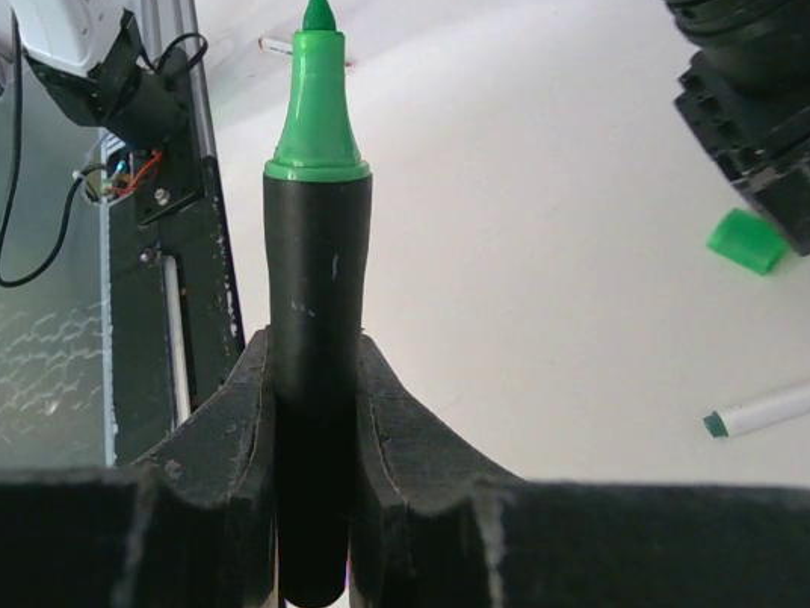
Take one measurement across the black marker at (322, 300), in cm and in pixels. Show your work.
Real span ≈ 1.4 cm
Endpoints: (269, 300), (361, 300)
Span in the image = 361 − 269 = 92 px
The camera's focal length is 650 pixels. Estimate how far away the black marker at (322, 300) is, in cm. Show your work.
Distance = focal length × real span ÷ span in the image = 650 × 1.4 ÷ 92 = 9.9 cm
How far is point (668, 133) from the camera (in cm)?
38.0
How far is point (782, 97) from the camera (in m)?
0.249
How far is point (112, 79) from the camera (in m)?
0.518
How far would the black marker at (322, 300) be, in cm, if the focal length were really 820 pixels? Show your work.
Distance = focal length × real span ÷ span in the image = 820 × 1.4 ÷ 92 = 12.5 cm
